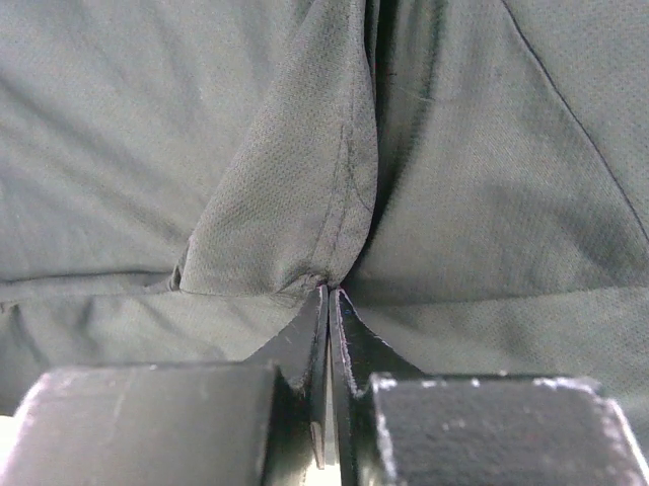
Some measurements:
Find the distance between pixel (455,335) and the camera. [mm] Approximately 155 millimetres.
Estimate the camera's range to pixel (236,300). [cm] 17.3 centimetres, roughly.
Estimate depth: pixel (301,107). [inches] Pixel (301,107) sits about 4.8 inches away.
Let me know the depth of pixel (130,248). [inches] I'd say 7.0 inches.
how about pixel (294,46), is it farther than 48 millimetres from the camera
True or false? True
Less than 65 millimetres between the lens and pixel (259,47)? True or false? False
